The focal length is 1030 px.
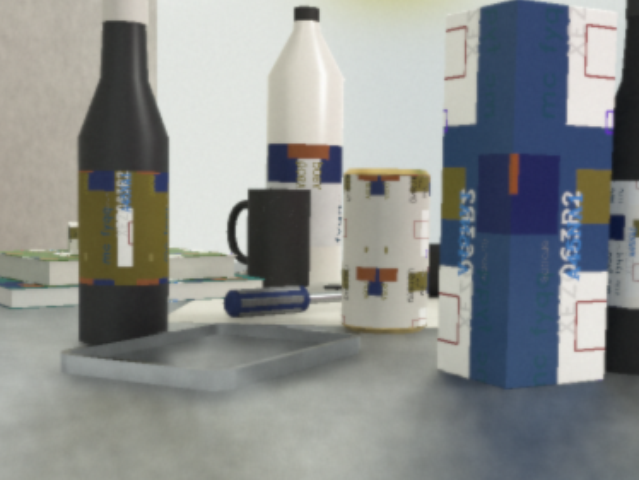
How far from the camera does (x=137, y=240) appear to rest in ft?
2.263

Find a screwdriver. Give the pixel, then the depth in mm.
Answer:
[274, 301], 846 mm

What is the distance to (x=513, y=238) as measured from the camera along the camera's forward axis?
1.794 feet

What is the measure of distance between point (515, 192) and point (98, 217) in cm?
28.7

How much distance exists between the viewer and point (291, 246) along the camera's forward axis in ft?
3.585

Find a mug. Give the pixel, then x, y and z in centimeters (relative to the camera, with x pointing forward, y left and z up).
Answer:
[275, 236], at (108.9, 4.6, 0.3)

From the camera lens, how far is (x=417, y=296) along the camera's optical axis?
0.762m

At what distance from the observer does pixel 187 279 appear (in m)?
0.978

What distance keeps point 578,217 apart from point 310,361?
0.179 metres

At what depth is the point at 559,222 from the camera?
0.561m

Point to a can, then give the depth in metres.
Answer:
(385, 250), 0.751 metres

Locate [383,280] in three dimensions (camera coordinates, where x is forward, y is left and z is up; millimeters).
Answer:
(753, -47, -30)

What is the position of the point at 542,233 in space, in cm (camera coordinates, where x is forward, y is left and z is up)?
(55.6, -12.2, 0.4)

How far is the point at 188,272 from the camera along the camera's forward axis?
3.217 ft

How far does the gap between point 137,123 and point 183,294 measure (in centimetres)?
30.0

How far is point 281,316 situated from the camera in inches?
33.53
